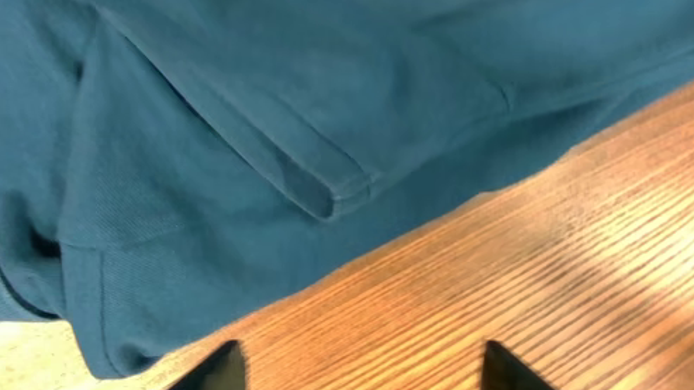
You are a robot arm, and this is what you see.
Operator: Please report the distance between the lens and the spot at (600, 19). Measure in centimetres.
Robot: I'd estimate 27.1 cm.
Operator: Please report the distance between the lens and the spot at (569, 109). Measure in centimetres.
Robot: I'd estimate 25.8 cm.
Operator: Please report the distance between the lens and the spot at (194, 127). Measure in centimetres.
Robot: I'd estimate 20.6 cm.
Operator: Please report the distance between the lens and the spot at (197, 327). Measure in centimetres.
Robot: I'd estimate 21.9 cm.
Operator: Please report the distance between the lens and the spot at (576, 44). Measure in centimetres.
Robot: I'd estimate 26.7 cm.
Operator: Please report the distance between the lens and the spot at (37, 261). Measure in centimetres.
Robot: I'd estimate 20.3 cm.
